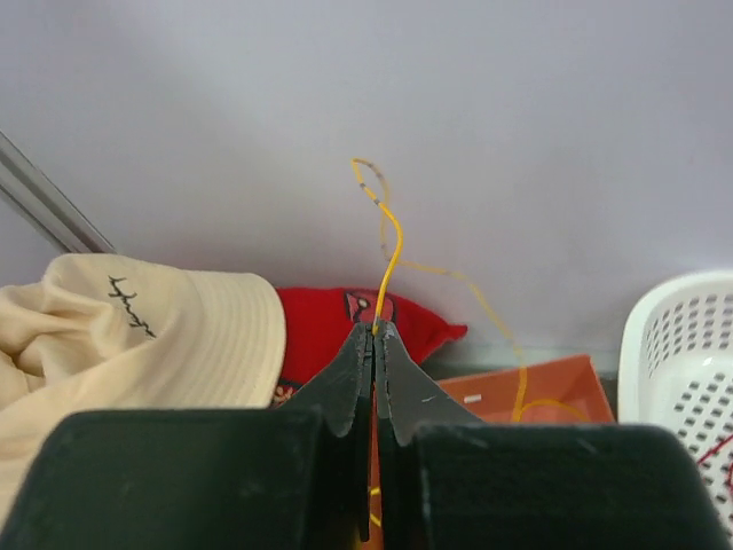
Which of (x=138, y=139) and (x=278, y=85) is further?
(x=138, y=139)

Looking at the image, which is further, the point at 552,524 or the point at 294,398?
the point at 294,398

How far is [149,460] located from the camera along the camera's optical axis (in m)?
0.032

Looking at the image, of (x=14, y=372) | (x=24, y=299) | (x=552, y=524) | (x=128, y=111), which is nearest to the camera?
(x=552, y=524)

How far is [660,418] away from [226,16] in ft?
1.366

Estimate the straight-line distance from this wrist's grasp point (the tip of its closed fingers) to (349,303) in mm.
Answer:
216

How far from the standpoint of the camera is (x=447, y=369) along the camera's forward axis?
450 millimetres

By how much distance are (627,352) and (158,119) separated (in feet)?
1.256

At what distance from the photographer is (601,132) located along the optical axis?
27.0 cm

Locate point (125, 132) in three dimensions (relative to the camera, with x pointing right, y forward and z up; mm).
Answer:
(-201, 361, 117)

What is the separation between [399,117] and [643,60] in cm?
14.0

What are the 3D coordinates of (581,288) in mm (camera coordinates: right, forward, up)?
(173, 370, -10)

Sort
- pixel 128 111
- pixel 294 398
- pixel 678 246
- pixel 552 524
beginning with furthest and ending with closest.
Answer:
pixel 128 111 → pixel 678 246 → pixel 294 398 → pixel 552 524

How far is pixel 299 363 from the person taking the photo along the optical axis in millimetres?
310

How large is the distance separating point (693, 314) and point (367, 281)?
268 mm

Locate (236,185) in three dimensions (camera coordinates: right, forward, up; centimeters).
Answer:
(-11.4, 37.6, 7.6)

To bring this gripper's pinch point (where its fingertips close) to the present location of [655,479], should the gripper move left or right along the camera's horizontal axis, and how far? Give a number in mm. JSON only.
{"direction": "right", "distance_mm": 19}

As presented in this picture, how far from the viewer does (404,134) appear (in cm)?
30.3

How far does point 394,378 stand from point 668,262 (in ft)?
1.052

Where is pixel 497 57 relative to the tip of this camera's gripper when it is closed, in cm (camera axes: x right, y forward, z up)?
(7.0, 10.4, 14.3)

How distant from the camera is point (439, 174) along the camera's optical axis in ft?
1.052

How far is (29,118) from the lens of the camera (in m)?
0.374

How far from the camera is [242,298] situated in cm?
32.9

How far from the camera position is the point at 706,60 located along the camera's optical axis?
0.229 m

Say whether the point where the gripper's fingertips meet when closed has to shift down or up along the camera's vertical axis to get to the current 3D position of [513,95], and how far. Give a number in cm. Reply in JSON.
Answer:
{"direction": "up", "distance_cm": 12.7}

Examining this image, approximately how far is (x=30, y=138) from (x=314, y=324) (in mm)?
309

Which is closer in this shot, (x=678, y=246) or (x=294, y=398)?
(x=294, y=398)
